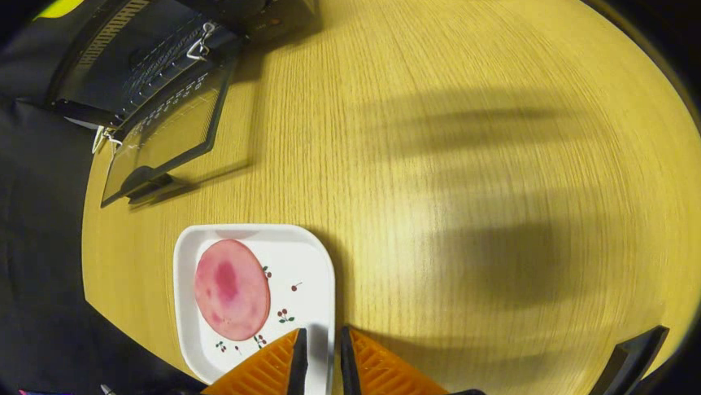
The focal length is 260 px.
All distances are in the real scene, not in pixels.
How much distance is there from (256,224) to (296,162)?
54 millimetres

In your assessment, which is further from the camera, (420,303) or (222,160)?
(222,160)

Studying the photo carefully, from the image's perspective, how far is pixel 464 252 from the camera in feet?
0.40

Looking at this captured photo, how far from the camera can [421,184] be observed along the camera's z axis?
0.454 ft

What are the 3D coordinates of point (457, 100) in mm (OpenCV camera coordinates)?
(65, -69, 140)

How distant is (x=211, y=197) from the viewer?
19.6 cm

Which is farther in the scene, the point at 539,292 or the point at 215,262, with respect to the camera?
the point at 215,262

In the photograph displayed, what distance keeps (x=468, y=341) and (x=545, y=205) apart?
0.09 metres

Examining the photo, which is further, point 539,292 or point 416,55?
point 416,55

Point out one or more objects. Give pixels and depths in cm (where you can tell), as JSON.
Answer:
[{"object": "toaster oven", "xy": [161, 65]}, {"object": "white plate", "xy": [311, 285], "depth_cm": 14.3}, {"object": "pink round slice", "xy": [232, 288], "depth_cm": 15.5}]

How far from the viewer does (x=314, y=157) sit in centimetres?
16.7

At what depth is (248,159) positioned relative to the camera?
189mm

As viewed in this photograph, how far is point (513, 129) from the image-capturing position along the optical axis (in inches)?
4.89

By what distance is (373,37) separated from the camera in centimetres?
17.5

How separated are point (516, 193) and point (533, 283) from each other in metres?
0.06

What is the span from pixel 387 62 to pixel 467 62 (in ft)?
0.19

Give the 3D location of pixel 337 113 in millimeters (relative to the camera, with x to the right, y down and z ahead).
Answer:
(-8, -65, 168)

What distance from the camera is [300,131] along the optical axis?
0.18 metres
